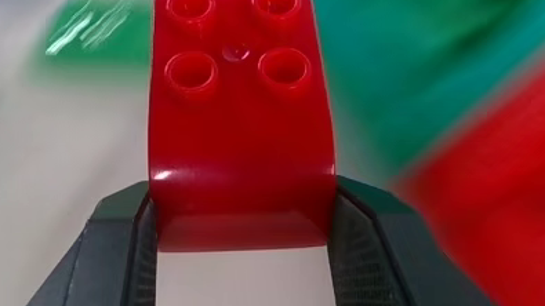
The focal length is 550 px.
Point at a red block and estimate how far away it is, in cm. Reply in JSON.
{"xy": [242, 113], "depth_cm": 9.5}
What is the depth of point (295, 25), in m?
0.105
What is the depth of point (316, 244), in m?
0.100
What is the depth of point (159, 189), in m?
0.092
